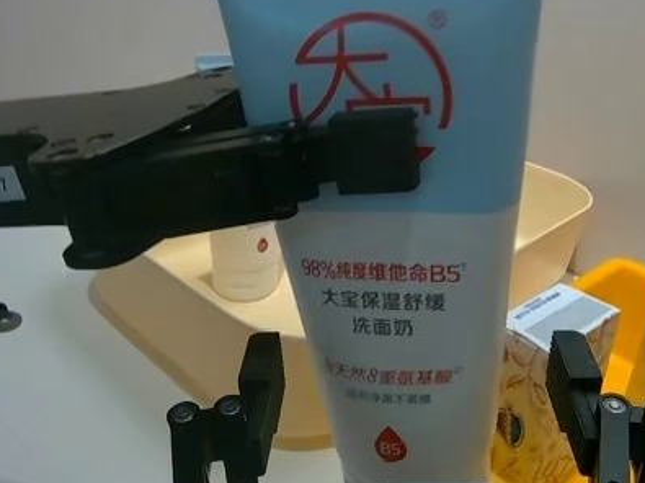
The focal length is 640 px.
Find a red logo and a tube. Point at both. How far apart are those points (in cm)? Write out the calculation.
Red logo: pixel (384, 38), depth ≈ 13.5 cm
Tube: pixel (413, 13), depth ≈ 13.2 cm
Gap across the image ≈ 0.7 cm
Depth gap = 13.5 − 13.2 = 0.3 cm
Total distance = √(gap across the image² + depth gap²) = √(0.7² + 0.3²) = 0.8 cm
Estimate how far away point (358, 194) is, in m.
0.15
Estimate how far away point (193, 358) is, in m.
0.37
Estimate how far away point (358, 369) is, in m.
0.17
